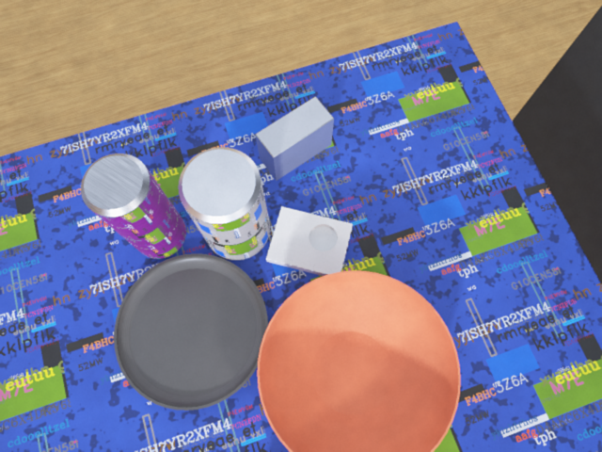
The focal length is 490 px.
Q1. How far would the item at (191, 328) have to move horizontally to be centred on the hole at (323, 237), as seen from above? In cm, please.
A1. 15 cm

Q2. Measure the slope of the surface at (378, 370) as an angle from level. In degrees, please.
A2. 0°

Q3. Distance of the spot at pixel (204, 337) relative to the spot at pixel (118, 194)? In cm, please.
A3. 17 cm

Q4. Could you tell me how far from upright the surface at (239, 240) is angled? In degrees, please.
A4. 0°

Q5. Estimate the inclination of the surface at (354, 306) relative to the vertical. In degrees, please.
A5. 54°

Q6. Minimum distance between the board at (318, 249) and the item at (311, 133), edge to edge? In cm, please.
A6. 3 cm

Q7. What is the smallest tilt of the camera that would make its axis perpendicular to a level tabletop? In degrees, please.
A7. 18°

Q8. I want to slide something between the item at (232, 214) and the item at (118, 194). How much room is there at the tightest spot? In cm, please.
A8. 2 cm

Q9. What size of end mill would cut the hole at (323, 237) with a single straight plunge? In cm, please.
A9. 3 cm

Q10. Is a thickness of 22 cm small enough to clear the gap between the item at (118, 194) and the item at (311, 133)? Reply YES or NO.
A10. NO

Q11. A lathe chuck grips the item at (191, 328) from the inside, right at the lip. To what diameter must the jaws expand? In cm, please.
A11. 14 cm

